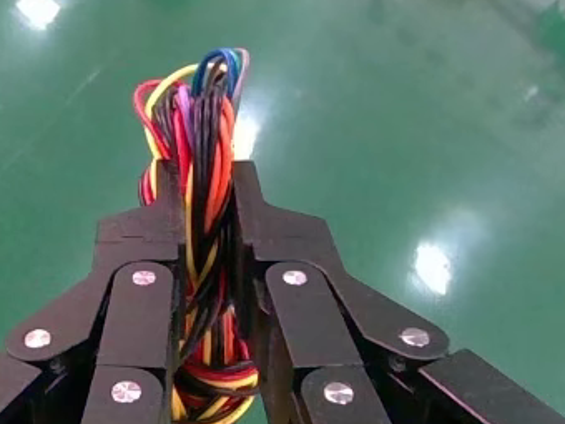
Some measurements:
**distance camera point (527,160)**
Its depth is about 274 cm.

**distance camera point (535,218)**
Close to 251 cm.

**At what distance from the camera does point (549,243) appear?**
Roughly 245 cm.

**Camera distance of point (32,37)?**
Estimated at 178 cm.

